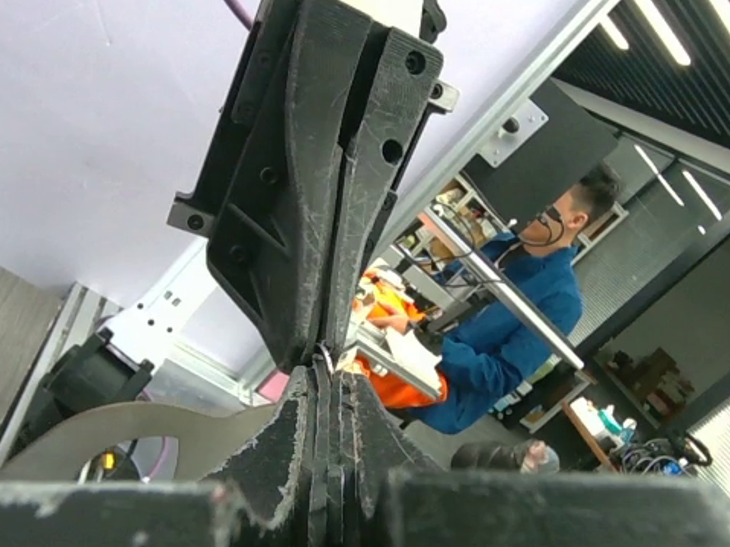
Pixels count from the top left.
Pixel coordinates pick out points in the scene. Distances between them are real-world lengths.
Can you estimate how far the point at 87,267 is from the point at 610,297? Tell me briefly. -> I get 453cm.
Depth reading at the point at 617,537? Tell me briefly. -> Approximately 3cm.
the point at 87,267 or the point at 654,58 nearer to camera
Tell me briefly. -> Looks like the point at 87,267.
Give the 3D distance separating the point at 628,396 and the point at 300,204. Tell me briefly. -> The distance is about 473cm.
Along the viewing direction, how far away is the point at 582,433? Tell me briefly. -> About 280cm from the camera.
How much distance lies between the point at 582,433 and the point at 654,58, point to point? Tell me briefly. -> roughly 294cm
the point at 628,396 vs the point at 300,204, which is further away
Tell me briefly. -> My answer is the point at 628,396.
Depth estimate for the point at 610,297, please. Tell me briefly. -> I'd say 472cm.
